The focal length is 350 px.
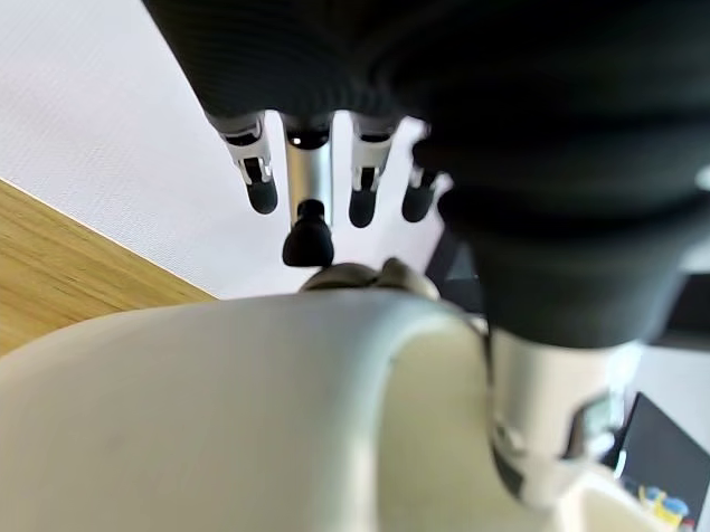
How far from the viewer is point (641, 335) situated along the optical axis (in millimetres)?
60

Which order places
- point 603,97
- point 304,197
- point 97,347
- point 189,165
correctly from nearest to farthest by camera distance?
point 603,97, point 97,347, point 304,197, point 189,165

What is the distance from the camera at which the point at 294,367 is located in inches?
2.77

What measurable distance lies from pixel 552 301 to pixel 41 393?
107 mm

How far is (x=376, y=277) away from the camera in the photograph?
0.082 meters

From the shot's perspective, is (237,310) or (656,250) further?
(237,310)

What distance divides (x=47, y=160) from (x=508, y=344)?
168mm

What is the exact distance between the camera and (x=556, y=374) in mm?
59

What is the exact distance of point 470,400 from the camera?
2.61 inches

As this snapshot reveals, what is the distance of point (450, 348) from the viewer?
2.66 inches

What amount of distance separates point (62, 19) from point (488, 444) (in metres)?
0.208

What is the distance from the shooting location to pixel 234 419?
64 millimetres

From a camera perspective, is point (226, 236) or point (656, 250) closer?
point (656, 250)

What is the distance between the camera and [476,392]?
6.6 cm

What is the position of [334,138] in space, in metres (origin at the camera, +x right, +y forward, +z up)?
(-0.013, 0.223, 0.080)

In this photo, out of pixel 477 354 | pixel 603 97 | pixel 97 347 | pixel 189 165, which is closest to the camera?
pixel 603 97

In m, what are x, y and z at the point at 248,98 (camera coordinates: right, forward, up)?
(-0.022, 0.075, 0.034)

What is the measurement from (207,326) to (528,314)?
0.229ft

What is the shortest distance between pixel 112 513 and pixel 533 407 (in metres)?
0.080

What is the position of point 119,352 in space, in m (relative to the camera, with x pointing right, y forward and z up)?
(-0.056, 0.083, -0.021)

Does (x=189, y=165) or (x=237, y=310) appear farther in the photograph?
(x=189, y=165)

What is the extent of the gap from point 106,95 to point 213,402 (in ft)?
0.481

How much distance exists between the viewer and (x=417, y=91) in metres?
0.058
